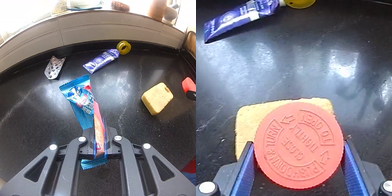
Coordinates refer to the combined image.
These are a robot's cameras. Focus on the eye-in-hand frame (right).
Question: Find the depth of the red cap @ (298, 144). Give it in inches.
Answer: 4.4 inches from the camera.

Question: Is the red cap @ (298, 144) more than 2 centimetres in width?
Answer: Yes

